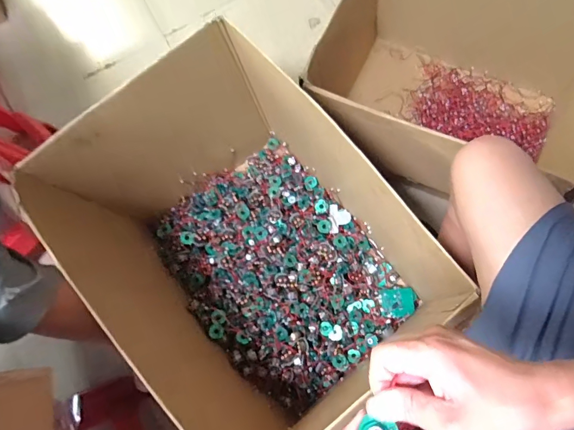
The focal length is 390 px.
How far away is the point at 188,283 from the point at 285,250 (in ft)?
0.819

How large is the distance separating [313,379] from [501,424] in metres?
0.696

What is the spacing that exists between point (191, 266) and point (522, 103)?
1.005 metres

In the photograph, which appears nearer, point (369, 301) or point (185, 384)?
point (185, 384)

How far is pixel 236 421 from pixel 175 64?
0.664m

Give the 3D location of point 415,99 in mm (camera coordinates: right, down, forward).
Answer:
(375, -334, 1099)

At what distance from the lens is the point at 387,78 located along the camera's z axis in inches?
44.36

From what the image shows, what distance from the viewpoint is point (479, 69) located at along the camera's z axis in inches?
41.94

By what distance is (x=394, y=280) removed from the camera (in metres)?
0.966

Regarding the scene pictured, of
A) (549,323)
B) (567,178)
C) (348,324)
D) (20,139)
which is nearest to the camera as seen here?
(549,323)

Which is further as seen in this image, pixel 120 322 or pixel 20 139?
pixel 20 139

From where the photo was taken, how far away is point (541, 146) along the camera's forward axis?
96.1 cm

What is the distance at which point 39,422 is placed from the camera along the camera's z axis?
20.11 inches

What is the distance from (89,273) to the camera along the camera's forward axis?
0.818 metres

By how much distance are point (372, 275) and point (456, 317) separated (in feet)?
1.438

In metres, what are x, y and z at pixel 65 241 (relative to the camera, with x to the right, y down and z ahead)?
(-0.408, 0.054, 0.794)

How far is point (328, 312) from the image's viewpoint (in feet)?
2.993

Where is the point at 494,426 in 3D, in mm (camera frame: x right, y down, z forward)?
(132, 135, 226)

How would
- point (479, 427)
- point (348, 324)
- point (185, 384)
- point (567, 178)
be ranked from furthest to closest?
point (348, 324) → point (185, 384) → point (567, 178) → point (479, 427)

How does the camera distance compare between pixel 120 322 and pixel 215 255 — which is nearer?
pixel 120 322

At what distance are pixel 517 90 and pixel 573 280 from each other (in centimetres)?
84.8

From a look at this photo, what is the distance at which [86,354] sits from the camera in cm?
108.6

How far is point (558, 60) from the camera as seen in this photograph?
0.875 m
